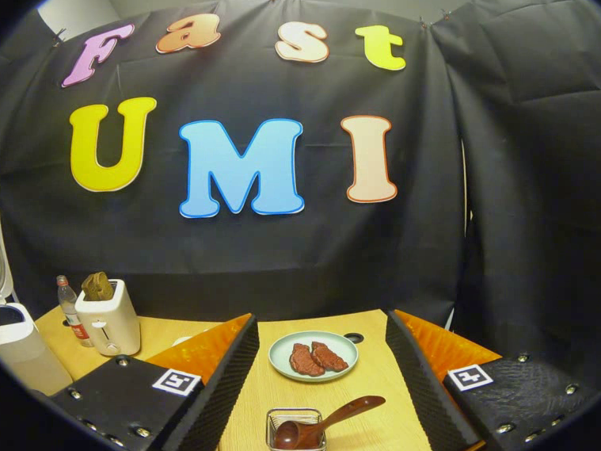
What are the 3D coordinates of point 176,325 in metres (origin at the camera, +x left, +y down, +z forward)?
(0.375, 0.344, 0.648)

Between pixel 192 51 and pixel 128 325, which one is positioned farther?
pixel 192 51

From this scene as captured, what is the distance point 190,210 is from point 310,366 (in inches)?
21.88

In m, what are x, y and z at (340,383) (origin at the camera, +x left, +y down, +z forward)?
(-0.074, 0.366, 0.420)

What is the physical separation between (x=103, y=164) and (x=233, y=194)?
0.459 meters

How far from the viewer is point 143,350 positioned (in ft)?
1.602

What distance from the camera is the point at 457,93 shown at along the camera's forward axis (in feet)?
2.246

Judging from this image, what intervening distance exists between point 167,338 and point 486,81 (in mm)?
1358

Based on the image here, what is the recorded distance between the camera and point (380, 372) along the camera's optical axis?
1.427ft

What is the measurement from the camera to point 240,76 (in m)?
0.666

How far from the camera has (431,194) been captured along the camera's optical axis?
75.6 cm

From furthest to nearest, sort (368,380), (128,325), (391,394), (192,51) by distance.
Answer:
(192,51) > (128,325) > (368,380) > (391,394)

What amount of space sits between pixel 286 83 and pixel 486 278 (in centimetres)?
97.0

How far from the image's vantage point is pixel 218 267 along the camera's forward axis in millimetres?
709

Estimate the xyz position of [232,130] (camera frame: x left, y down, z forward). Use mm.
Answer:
(206, -314, 685)

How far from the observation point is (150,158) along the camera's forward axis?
2.099 feet

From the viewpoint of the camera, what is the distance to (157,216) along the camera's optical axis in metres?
0.665

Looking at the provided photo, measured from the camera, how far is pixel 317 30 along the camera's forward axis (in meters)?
0.693

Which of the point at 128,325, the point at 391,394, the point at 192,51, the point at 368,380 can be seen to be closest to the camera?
the point at 391,394

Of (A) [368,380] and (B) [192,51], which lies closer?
(A) [368,380]

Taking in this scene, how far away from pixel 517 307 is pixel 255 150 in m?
0.970

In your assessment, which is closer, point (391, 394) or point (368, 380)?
point (391, 394)

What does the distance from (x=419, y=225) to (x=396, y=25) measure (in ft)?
3.266
